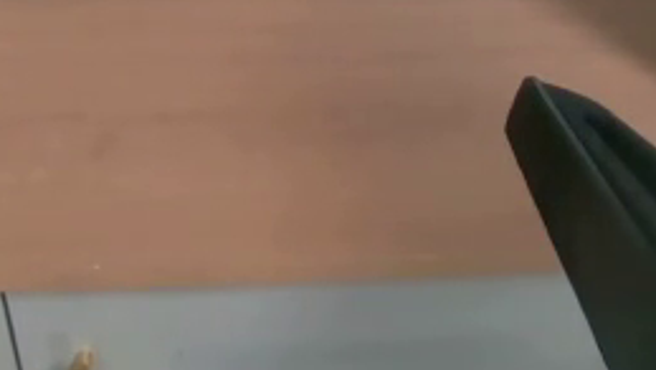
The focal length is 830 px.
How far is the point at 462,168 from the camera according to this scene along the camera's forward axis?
477 millimetres

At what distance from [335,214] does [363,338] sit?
7.1 centimetres

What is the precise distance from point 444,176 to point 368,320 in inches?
3.53

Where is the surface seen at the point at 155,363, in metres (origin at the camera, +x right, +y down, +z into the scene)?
(-0.094, 0.097, 0.443)

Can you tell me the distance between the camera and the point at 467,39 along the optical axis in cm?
57.6

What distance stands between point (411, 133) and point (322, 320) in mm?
126

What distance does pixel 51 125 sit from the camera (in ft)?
1.50

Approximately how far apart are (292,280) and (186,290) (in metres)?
0.05

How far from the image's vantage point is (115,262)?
0.39m

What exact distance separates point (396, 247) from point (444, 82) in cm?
14.7

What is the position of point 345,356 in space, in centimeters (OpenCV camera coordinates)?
(0.7, 9.4, 47.0)

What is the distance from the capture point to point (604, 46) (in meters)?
0.58

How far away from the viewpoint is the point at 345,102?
50.8 centimetres

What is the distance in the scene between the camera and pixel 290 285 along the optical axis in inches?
15.87

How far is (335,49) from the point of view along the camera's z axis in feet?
1.80

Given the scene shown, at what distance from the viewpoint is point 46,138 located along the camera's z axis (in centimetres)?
45.0

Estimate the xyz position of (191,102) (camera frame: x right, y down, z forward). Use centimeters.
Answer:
(-8.2, -4.9, 49.0)
